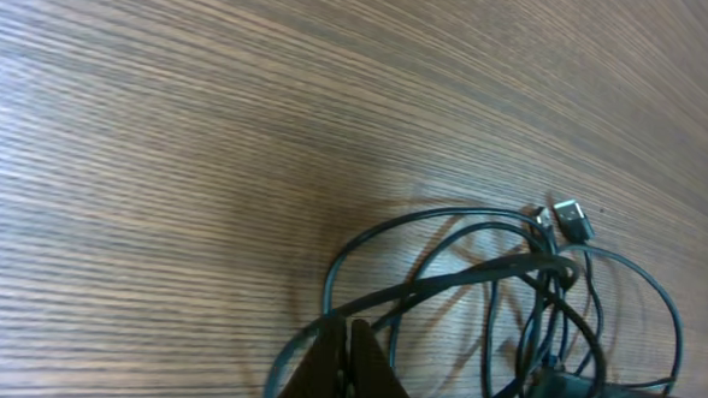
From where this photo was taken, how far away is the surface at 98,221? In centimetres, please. 12.3
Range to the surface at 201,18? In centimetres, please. 13.2
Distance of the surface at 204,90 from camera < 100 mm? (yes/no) no
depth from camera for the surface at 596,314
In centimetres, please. 26.9
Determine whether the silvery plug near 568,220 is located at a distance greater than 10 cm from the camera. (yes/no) yes
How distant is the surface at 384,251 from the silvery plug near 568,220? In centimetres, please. 13.0
